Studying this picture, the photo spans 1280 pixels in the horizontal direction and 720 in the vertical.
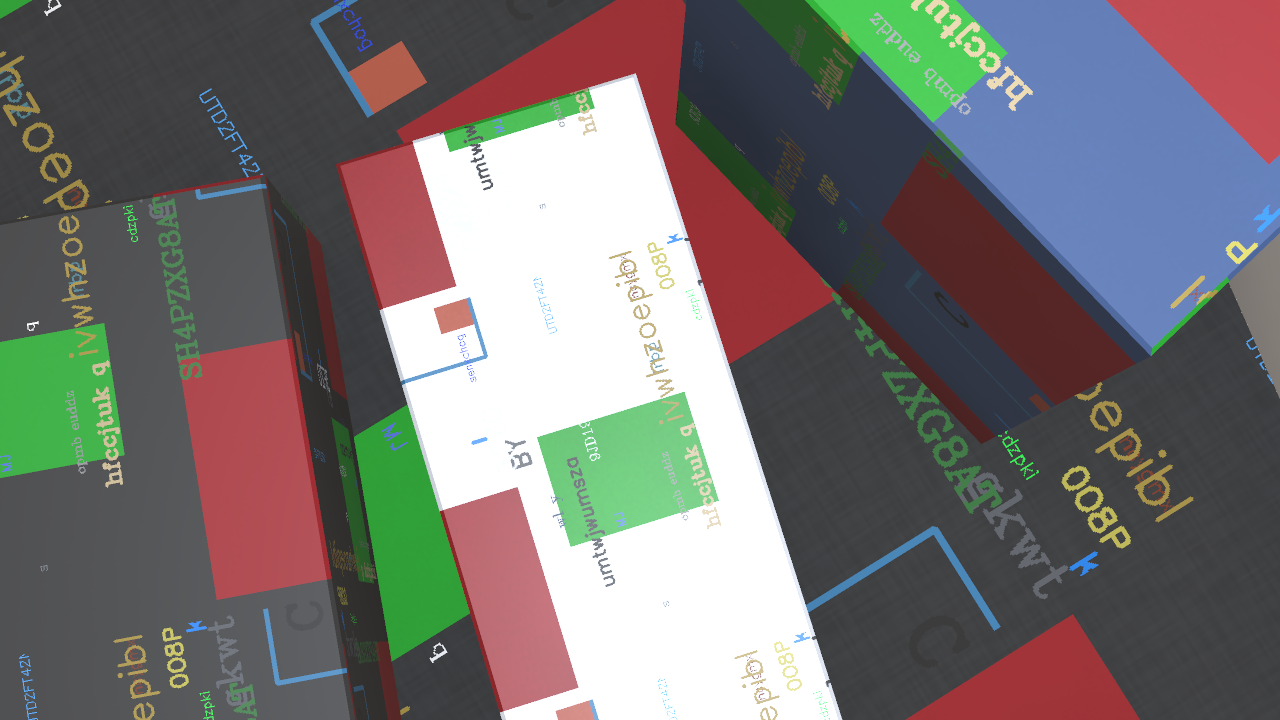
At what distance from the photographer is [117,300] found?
0.394m

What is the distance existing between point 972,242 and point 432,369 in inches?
4.22

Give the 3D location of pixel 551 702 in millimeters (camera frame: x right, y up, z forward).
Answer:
(-16, -64, 383)

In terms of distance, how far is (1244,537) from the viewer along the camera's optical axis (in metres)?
0.464

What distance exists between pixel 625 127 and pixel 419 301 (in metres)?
0.052

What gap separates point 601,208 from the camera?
39.5 cm

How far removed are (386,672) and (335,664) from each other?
61 mm

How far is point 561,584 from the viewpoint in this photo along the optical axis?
0.386 m

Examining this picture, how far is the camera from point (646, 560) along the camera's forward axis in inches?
15.23

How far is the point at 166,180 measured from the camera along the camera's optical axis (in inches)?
18.63

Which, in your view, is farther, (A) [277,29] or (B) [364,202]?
(A) [277,29]

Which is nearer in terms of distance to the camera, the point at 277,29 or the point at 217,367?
the point at 217,367

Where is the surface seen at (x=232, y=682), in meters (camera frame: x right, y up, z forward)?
(-0.076, -0.060, 0.384)

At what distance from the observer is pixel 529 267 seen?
1.292 feet

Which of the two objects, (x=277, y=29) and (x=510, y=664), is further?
(x=277, y=29)

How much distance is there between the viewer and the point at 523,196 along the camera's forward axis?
1.298 ft

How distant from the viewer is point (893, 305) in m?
0.432

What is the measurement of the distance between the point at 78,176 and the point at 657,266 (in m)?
0.156

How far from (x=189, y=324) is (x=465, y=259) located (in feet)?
0.177

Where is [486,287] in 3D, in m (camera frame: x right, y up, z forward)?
(-0.029, 0.014, 0.393)

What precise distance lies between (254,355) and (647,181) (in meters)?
0.082
